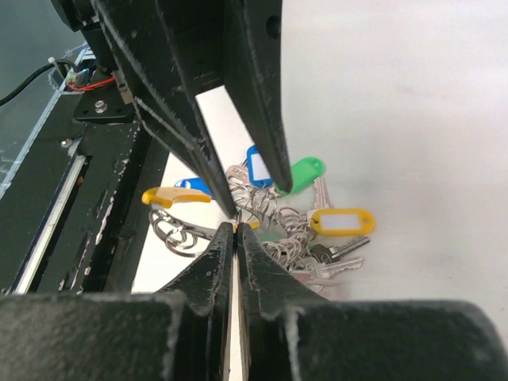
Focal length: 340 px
1. 10 cm forward along the gripper axis — would that still leave it short of the yellow key tag seen at (333, 221)?
no
2. Where is the yellow key tag seen at (333, 221) left-right relative to the gripper fingers, and how far? Roughly is fine.
8 cm right
